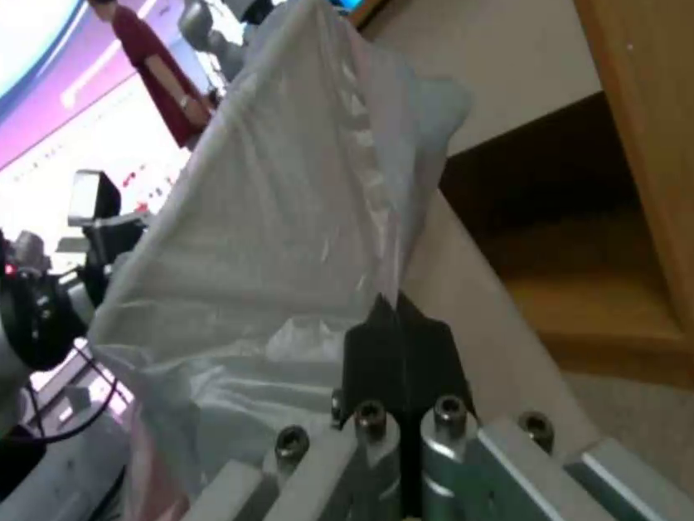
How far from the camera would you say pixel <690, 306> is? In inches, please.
Approximately 14.8in.
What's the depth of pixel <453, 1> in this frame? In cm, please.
Approximately 40.3cm.
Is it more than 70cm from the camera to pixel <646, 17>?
No.
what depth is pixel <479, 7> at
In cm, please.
Approximately 39.0cm.
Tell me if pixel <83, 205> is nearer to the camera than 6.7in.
No.
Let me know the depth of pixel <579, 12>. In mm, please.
Approximately 339mm.
